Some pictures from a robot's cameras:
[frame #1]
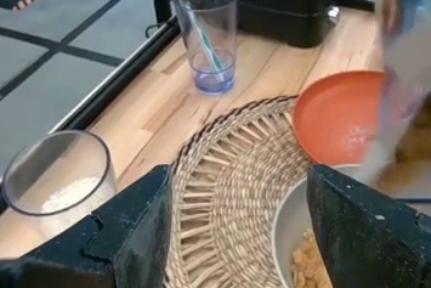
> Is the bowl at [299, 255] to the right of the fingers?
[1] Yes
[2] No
1
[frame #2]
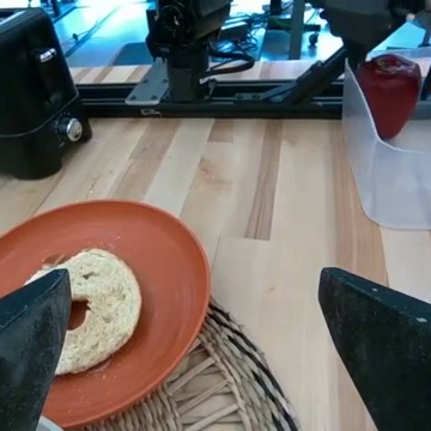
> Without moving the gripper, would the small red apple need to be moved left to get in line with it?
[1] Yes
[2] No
1
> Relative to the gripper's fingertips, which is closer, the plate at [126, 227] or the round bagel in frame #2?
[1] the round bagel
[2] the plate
1
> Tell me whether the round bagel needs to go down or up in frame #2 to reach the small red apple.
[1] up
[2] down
1
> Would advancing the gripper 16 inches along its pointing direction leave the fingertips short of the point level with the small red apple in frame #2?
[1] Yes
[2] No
2
